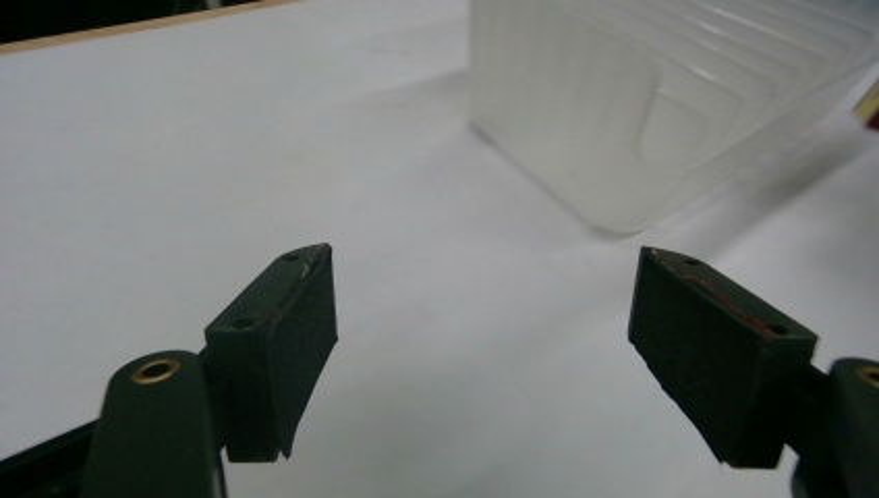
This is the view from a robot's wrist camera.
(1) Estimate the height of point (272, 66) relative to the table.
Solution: 0.0 inches
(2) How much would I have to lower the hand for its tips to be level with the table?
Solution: 2.9 inches
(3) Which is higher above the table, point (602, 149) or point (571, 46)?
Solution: point (571, 46)
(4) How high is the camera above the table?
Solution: 6.5 inches
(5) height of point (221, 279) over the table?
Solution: 0.0 inches
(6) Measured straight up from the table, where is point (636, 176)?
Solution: 1.8 inches
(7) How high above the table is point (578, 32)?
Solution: 3.4 inches
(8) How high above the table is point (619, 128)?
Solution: 2.4 inches
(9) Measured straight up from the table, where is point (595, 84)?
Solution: 2.9 inches
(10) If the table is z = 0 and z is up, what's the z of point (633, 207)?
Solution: 1.0 inches
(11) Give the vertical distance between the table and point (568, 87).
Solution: 2.5 inches
